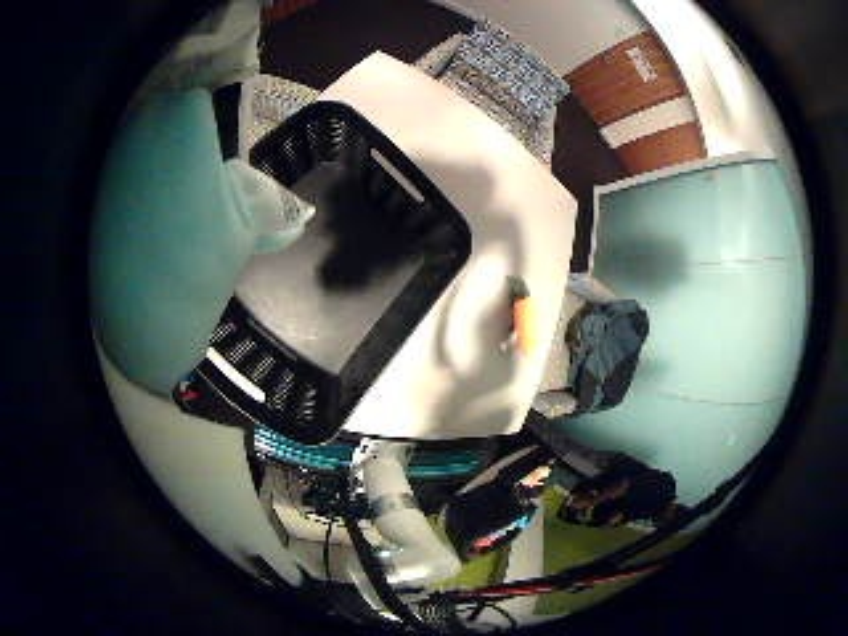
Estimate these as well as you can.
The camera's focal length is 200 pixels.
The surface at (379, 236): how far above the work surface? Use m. 0.000
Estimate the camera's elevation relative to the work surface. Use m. 0.348
